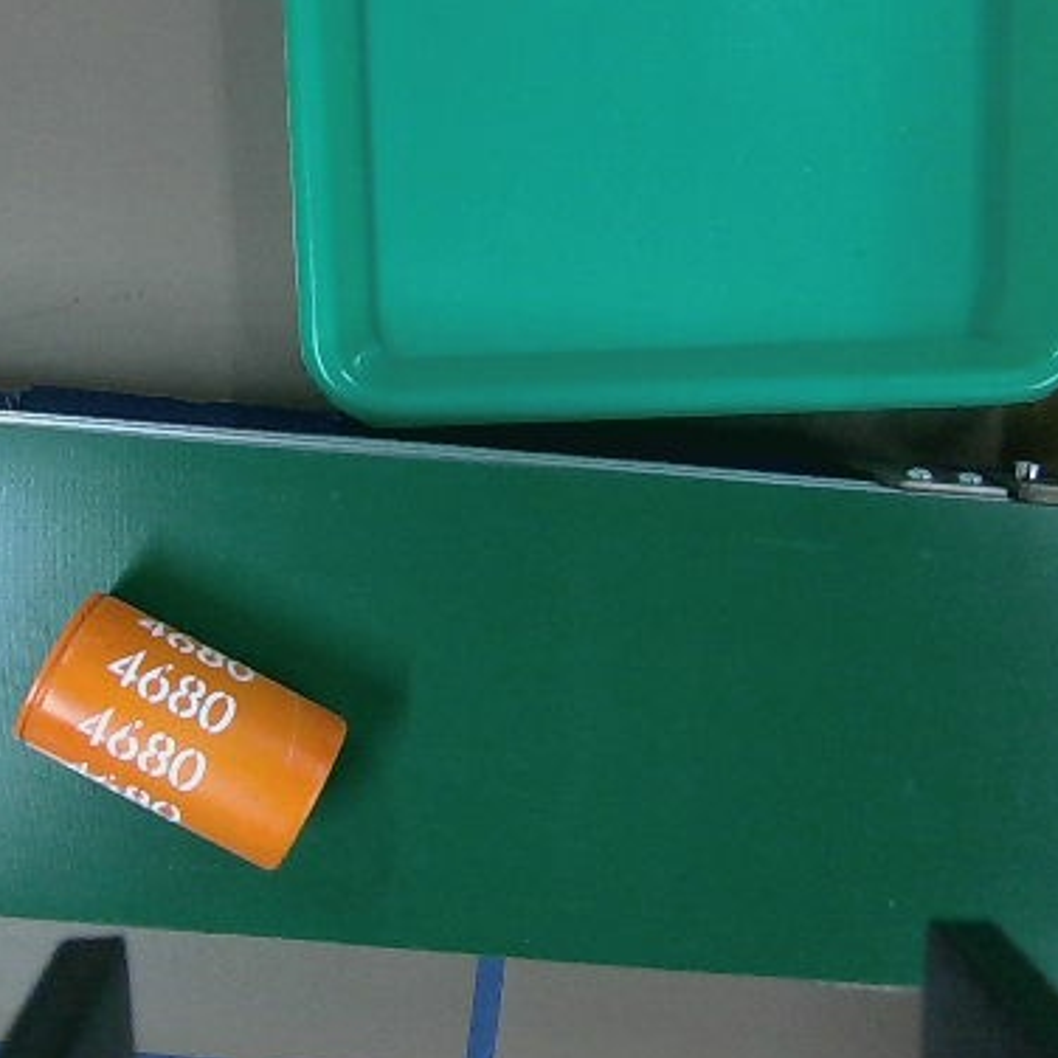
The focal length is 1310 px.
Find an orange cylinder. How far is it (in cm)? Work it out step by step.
Position in the image: (144, 710)
Opposite edges: (49, 659), (313, 799)
Apparent size = sqrt((313 - 49)^2 + (799 - 659)^2) = 299 px
True size: about 8.2 cm
Depth = focal length * true size / apparent size = 1310 * 8.2 / 299 = 35.9 cm
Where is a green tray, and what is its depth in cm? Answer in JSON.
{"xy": [693, 108], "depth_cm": 42.1}
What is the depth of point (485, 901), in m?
0.393
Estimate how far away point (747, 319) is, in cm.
43.0
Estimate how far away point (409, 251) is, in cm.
42.7
